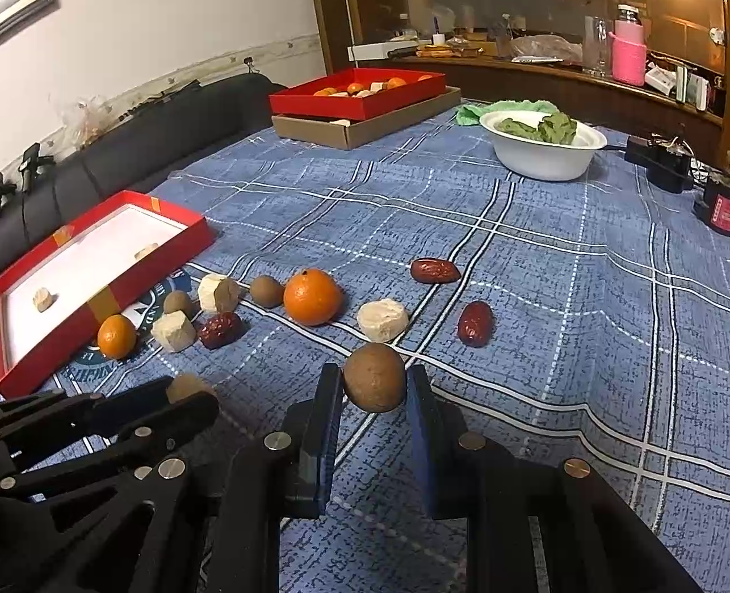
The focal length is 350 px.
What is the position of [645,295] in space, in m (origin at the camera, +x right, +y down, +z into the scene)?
(0.197, 0.000, 0.188)

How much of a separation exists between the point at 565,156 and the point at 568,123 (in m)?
0.077

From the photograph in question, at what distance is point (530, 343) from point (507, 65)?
2.601 feet

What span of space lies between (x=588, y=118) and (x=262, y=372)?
0.804m

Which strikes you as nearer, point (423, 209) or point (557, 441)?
point (557, 441)

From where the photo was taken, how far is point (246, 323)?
226 mm

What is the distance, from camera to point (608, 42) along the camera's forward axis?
1.506 feet

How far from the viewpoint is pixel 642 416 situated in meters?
0.130

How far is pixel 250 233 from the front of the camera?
320mm

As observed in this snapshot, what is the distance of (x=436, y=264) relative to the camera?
22.7cm

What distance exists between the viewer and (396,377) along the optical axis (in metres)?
0.113

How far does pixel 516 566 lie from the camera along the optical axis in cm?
4.2

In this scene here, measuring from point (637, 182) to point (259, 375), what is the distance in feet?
1.489

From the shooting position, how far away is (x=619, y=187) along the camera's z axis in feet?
1.005

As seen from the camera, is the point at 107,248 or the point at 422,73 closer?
the point at 107,248

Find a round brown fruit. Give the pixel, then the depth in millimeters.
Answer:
(374, 384), 110 millimeters

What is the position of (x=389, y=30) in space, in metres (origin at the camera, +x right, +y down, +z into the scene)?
(0.089, -1.039, 1.073)

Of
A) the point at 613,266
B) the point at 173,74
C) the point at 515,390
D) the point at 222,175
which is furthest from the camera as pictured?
the point at 173,74
